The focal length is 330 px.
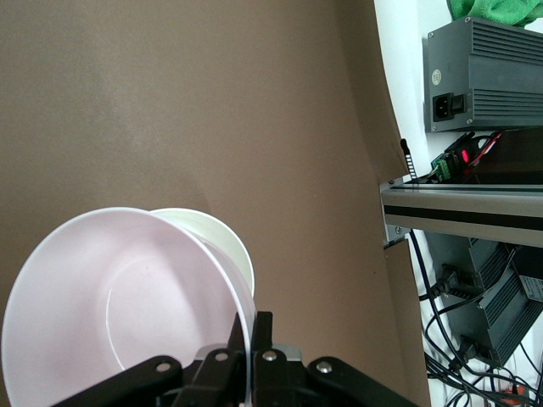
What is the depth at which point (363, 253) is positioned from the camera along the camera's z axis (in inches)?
14.38

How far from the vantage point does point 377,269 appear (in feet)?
1.237

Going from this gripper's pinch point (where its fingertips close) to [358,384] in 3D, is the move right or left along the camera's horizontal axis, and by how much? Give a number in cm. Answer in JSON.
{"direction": "right", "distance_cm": 3.6}

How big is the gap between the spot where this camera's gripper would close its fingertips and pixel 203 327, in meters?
0.041

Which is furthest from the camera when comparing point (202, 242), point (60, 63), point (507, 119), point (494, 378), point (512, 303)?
point (494, 378)

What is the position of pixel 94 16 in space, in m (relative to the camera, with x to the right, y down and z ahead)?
(-0.127, -0.135, 0.230)

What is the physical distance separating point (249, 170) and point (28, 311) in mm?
188

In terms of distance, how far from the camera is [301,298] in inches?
12.99

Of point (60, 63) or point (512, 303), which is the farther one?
point (512, 303)

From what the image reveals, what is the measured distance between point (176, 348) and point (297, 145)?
20.5 centimetres

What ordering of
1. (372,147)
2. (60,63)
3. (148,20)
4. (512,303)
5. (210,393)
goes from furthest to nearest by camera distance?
(512,303), (372,147), (148,20), (60,63), (210,393)

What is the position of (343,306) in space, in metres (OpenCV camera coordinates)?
(0.075, 0.108, 0.357)

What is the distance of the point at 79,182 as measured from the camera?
0.232 metres

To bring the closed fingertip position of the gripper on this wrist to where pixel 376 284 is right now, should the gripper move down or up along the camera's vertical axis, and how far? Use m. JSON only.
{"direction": "down", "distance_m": 0.027}

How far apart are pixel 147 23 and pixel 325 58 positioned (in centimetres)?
16.7

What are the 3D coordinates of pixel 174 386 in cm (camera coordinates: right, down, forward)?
(-3.3, 5.8, 10.6)

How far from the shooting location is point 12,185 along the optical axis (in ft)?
0.702

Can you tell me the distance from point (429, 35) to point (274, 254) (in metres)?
0.324

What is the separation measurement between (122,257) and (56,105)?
12.2 centimetres

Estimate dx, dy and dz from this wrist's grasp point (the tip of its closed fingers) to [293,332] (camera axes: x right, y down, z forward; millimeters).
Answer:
(29, 63, 164)

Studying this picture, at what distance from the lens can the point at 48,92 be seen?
0.220 m

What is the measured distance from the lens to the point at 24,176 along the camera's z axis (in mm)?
217

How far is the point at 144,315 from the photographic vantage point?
0.626ft

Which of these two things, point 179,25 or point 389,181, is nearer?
point 179,25

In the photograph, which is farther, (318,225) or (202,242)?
(318,225)

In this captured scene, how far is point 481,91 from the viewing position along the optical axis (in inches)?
14.59

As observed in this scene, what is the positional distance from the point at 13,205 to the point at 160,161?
0.100 meters
